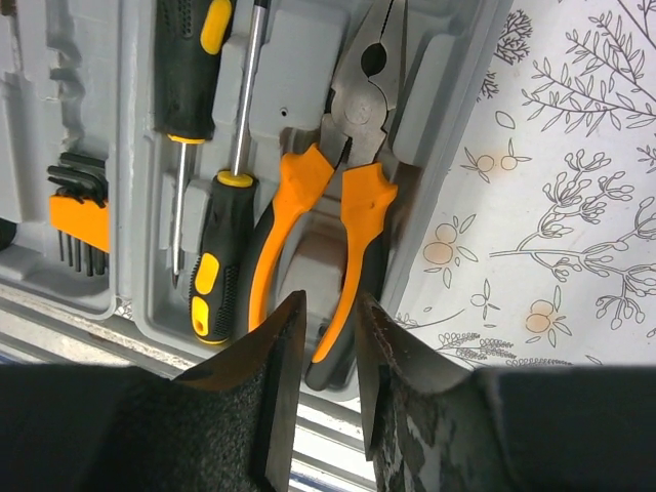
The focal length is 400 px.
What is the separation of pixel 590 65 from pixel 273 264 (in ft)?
0.453

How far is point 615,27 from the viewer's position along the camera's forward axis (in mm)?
136

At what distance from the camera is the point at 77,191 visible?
7.38 inches

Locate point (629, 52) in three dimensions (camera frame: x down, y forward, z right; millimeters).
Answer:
(-69, 138, 103)

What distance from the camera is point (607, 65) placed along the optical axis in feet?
0.460

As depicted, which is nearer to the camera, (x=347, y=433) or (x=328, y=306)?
(x=328, y=306)

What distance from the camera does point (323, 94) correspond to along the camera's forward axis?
0.145 m

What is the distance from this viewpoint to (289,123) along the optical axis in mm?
150

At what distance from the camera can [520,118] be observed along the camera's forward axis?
0.152 m

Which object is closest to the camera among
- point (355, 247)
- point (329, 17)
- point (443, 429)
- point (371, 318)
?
point (443, 429)

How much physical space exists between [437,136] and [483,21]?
40mm

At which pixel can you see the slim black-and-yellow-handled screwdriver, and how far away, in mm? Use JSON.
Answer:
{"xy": [220, 251], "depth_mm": 171}

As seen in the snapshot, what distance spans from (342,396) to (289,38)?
0.156m

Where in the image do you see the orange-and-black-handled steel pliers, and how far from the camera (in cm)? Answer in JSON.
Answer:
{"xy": [354, 133], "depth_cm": 14.9}

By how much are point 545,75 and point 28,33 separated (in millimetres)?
199

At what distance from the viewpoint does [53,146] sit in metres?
0.179

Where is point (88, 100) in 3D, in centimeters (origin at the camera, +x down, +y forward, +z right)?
(-6.4, 17.1, -10.4)

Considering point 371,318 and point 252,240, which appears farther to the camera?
point 252,240

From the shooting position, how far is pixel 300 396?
0.753 feet
